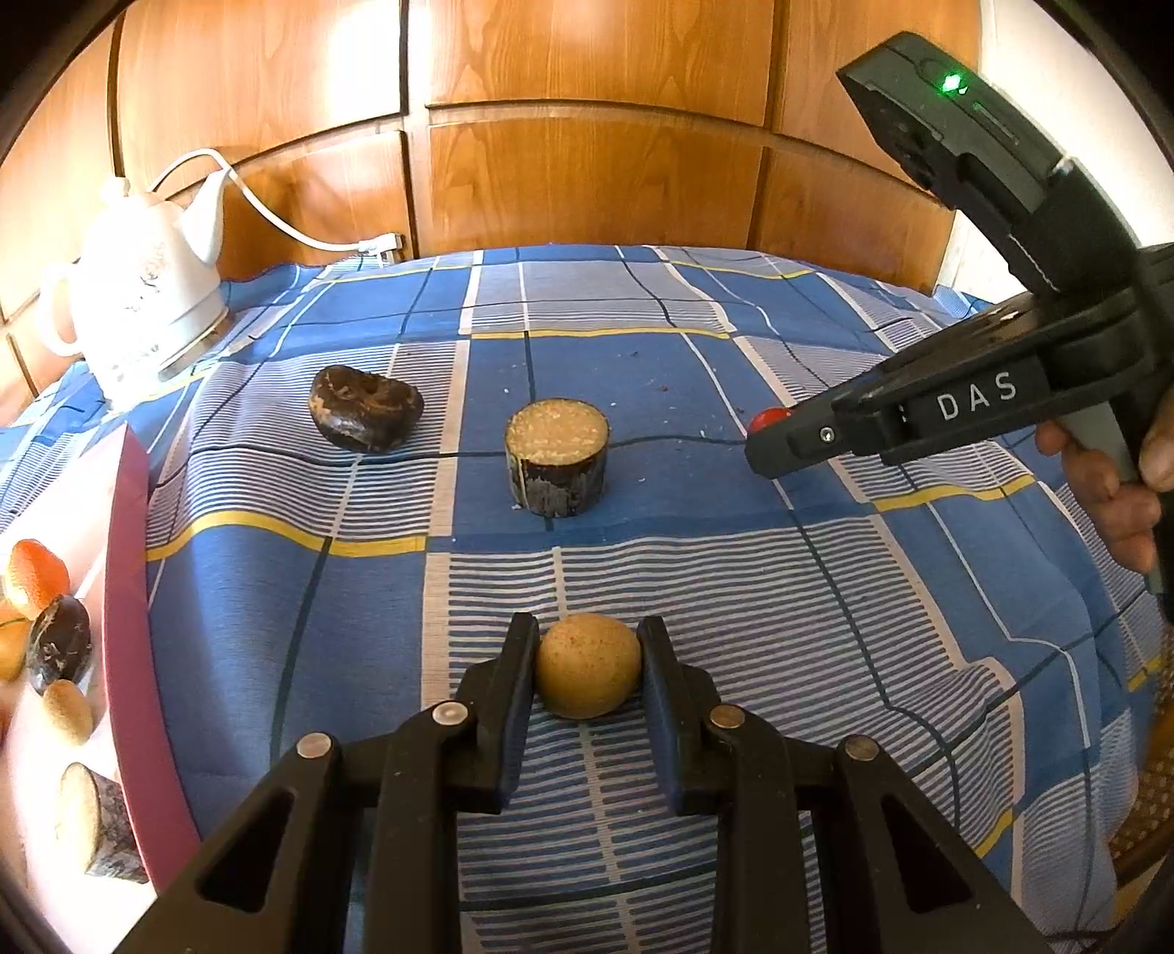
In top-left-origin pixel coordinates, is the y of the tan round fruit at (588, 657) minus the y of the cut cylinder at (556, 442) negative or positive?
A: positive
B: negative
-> A
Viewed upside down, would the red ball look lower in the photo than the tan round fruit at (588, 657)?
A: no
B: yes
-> B
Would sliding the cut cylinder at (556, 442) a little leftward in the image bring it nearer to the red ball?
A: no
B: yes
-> A
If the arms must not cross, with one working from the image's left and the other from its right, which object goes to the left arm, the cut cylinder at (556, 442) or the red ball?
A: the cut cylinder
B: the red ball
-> A
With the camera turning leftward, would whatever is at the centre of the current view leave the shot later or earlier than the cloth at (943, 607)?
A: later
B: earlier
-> A
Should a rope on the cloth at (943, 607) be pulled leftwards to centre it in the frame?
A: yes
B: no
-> A
